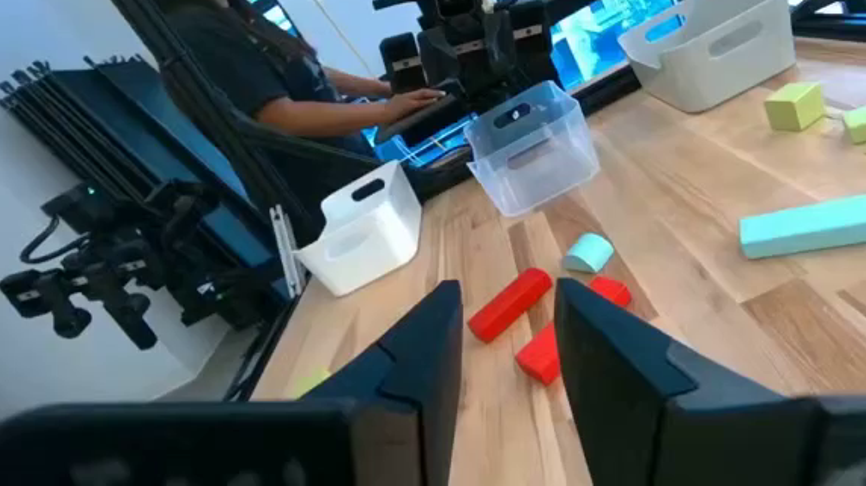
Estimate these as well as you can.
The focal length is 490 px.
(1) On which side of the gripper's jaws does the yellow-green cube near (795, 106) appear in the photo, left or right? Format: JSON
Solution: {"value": "right"}
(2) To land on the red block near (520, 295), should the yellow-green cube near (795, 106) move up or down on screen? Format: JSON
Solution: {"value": "down"}
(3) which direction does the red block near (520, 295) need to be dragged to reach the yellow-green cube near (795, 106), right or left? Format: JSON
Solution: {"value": "right"}
